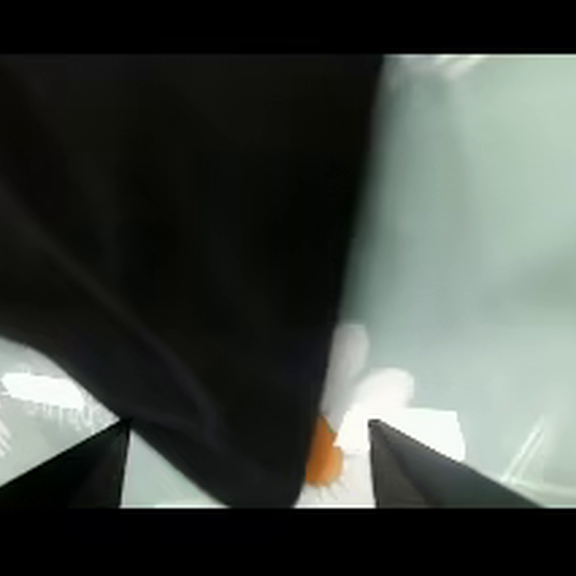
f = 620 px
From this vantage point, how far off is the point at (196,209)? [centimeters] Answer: Its depth is about 20.7 centimeters.
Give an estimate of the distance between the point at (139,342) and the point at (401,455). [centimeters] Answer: About 12.6 centimeters apart.
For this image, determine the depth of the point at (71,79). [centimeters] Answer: The camera is 21.0 centimeters from the point at (71,79).
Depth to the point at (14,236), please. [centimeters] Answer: The point at (14,236) sits about 25.9 centimeters away.
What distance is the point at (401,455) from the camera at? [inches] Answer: I'd estimate 6.6 inches.
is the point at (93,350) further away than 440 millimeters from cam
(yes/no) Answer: no
